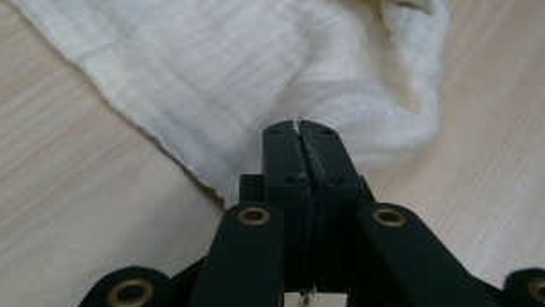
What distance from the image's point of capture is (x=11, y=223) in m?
0.133

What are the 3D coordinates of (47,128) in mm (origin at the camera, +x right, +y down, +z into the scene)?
(-87, -10, 148)

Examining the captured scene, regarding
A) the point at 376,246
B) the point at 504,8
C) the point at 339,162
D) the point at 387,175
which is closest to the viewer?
the point at 376,246

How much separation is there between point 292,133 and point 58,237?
91 millimetres

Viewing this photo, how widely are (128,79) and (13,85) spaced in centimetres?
4.6

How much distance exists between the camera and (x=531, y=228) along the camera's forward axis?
15.4cm

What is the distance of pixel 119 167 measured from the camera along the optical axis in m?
0.145

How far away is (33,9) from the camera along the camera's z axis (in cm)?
17.1

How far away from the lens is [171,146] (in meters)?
0.151

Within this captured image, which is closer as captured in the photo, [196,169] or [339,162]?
[339,162]

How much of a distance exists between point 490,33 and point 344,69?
87mm

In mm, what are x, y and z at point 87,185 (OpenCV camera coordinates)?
(-68, 12, 141)

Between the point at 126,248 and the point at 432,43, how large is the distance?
0.146 metres

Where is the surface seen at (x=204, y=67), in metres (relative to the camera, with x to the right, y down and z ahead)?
(-0.030, -0.038, 0.168)

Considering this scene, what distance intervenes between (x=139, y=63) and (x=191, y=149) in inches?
1.87

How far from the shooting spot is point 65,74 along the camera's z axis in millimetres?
159

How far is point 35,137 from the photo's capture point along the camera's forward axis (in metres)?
0.146

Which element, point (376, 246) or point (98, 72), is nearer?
point (376, 246)

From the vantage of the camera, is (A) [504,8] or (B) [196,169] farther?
(A) [504,8]

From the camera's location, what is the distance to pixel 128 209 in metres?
0.140

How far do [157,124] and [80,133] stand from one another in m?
0.029

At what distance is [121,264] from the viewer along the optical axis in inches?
5.19

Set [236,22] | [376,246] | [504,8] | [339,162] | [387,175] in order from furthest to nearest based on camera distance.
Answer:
[504,8], [236,22], [387,175], [339,162], [376,246]
